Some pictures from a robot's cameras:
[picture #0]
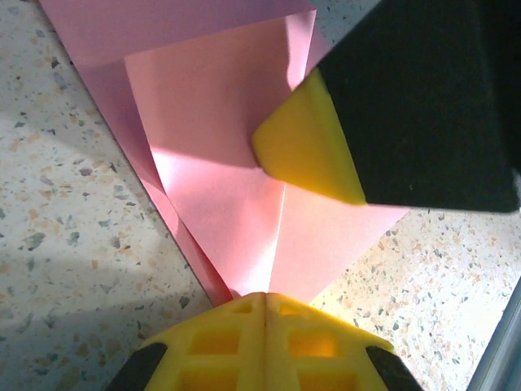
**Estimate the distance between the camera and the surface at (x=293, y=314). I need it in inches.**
about 3.1 in

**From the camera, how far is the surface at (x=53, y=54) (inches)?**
about 3.4 in

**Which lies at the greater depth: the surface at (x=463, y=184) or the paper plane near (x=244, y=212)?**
the paper plane near (x=244, y=212)

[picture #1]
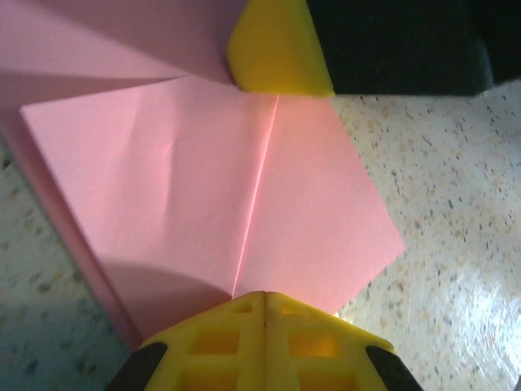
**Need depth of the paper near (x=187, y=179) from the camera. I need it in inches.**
about 3.7 in

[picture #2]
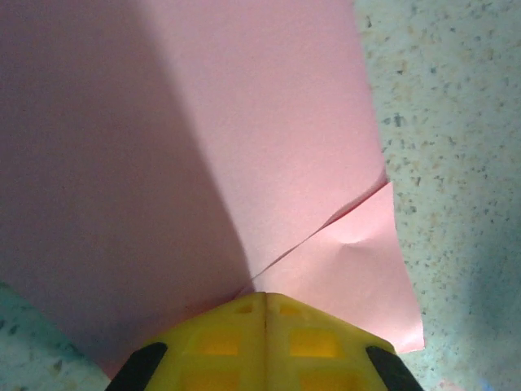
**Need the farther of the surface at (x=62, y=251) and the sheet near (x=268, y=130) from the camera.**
the sheet near (x=268, y=130)

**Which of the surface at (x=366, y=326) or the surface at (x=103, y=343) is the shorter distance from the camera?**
the surface at (x=103, y=343)

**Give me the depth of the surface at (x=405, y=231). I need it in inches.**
about 5.1 in

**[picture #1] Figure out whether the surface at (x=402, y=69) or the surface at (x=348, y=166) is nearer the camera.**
the surface at (x=402, y=69)

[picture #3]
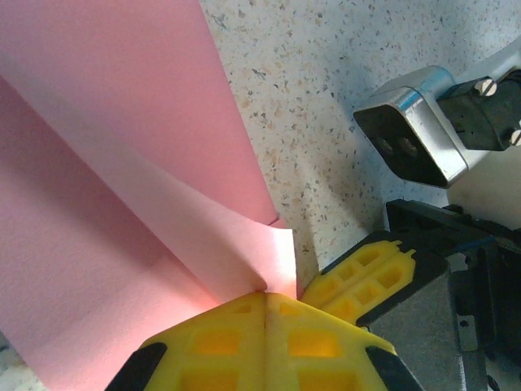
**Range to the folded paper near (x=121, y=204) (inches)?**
about 4.0 in

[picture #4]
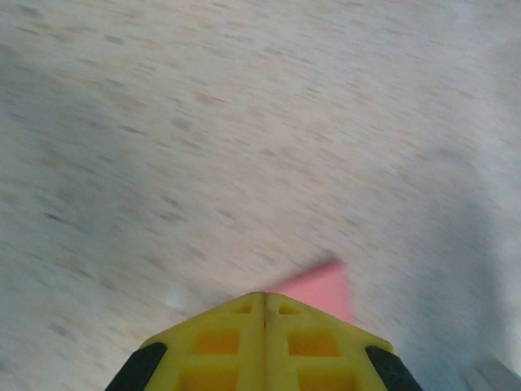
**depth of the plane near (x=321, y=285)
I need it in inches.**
about 6.7 in

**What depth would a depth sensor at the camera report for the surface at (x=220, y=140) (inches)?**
about 5.5 in

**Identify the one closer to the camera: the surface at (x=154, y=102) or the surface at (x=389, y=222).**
the surface at (x=154, y=102)

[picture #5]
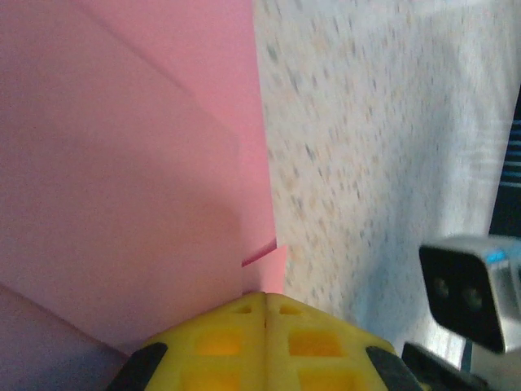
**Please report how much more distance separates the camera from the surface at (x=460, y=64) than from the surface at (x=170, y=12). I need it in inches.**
about 6.4 in

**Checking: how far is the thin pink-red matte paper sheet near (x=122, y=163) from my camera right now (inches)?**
about 2.3 in

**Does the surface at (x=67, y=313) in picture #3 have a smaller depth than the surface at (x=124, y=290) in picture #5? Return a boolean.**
false

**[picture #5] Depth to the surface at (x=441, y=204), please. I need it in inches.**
about 9.7 in

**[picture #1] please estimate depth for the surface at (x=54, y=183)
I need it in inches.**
about 3.2 in

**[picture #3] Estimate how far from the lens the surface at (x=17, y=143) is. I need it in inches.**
about 3.3 in

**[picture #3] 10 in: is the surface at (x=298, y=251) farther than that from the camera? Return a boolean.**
false

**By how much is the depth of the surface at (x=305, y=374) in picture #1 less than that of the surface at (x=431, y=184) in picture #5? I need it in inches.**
6.2 in

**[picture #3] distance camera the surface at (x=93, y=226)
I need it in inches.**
about 3.8 in

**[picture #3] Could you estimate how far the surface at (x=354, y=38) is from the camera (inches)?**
about 6.2 in

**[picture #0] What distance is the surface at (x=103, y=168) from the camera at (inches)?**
about 3.4 in

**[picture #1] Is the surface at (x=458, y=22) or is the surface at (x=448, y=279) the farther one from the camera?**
the surface at (x=448, y=279)

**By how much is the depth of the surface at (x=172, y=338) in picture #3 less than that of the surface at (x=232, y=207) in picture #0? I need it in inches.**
1.4 in

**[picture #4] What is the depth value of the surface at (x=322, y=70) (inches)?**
about 6.9 in

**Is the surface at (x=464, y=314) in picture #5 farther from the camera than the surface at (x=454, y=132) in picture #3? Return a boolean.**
true

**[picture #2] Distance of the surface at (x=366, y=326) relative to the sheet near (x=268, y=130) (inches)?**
about 3.6 in

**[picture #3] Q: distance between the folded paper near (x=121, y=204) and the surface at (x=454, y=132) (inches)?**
about 4.6 in

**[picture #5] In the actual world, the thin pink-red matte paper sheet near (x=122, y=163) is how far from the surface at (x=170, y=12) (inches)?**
about 1.2 in

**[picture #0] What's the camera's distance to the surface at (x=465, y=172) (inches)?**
about 2.7 in

